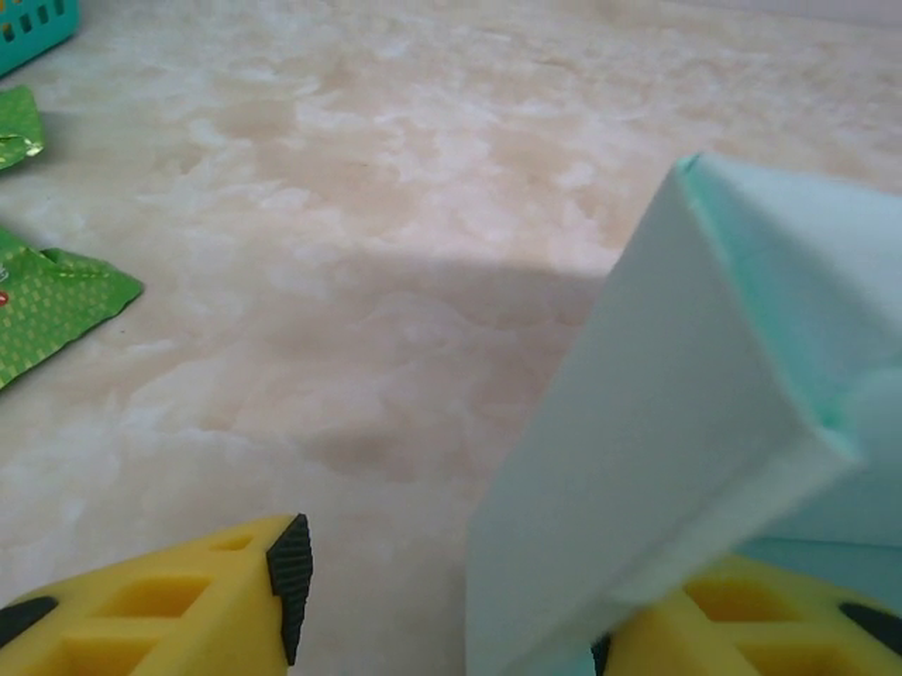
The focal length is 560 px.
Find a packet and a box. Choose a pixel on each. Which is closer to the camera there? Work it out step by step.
Packet: at (57, 303), depth ≈ 18.1 cm
Box: at (705, 395), depth ≈ 5.5 cm
Depths: 5.5 < 18.1
Answer: box
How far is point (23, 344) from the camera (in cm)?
17.0
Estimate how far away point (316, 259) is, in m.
0.21
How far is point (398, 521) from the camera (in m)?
0.16
